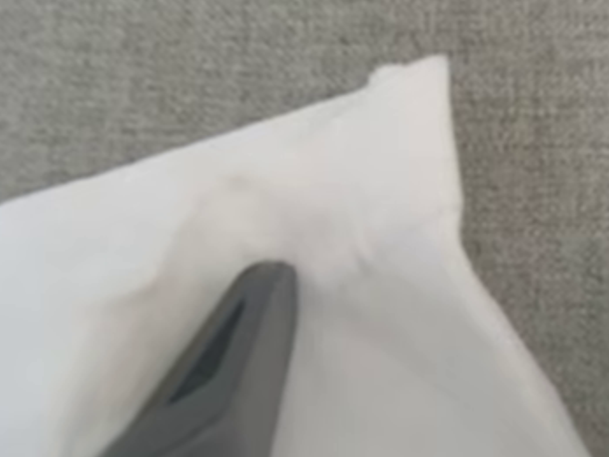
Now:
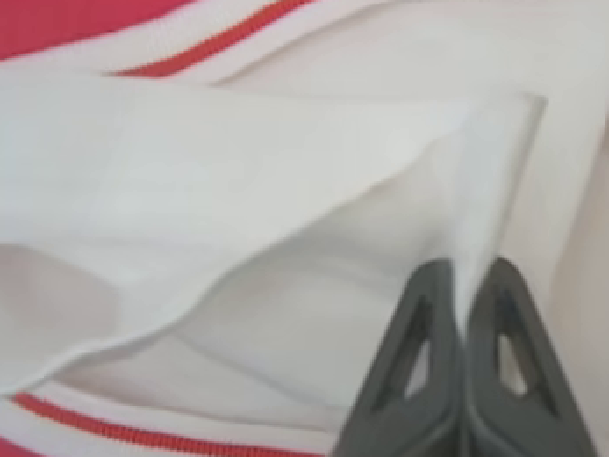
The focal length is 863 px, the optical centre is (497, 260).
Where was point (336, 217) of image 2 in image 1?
moved
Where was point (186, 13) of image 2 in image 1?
out of view
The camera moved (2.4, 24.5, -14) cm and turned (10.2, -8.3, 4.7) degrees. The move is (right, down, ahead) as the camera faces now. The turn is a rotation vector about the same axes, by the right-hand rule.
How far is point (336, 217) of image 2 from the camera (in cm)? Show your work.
In image 1: it moved, so can't triangulate
Estimated depth ≈ 14.5 cm
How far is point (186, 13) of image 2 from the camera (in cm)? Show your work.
In image 1: out of view, so can't triangulate
Estimated depth ≈ 16.4 cm
